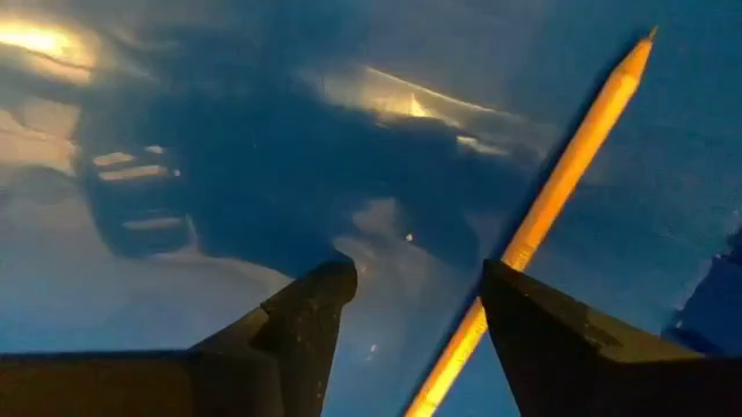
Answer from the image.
Within 4 centimeters, is the end effector aimed at the yellow pencil?
no
how far forward must the claw go to be level with the yellow pencil
around 1.0 centimeters
